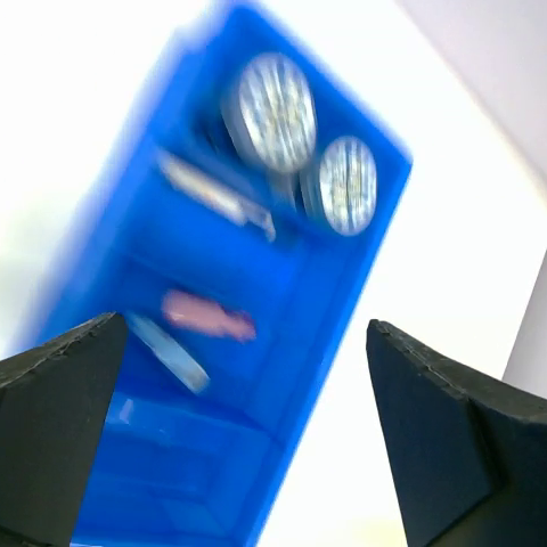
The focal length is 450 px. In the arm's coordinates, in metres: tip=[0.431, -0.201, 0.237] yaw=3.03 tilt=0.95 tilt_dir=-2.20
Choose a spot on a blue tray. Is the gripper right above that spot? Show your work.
Blue tray: at (190, 466)
Going straight down, the gripper lands at: (85, 276)
Error right in the picture ≈ 0.083 m
Error up in the picture ≈ -0.171 m
Picture right, in the arm's axes = (cos(yaw), sin(yaw)) = (cos(3.03), sin(3.03)) = (-0.994, 0.111)
Picture up, in the arm's axes = (-sin(yaw), cos(yaw)) = (-0.111, -0.994)
Move = error right · picture right + error up · picture up = 0.083 · (-0.994, 0.111) + (-0.171) · (-0.111, -0.994) = (-0.064, 0.179) m
New position = tip + move = (0.431, -0.201) + (-0.064, 0.179) = (0.367, -0.022) m
Length of the move = √((-0.064)² + 0.179²) = 0.190 m
Lined up (within 0.02 m)? 0.190 ≥ 0.02, so no
